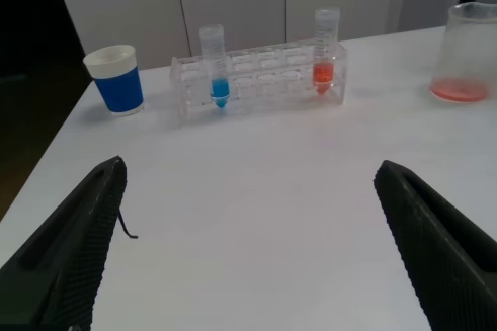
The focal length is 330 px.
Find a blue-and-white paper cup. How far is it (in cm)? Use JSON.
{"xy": [111, 66], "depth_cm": 46.7}
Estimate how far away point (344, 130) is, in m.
0.416
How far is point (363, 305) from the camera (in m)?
0.247
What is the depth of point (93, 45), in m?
1.205
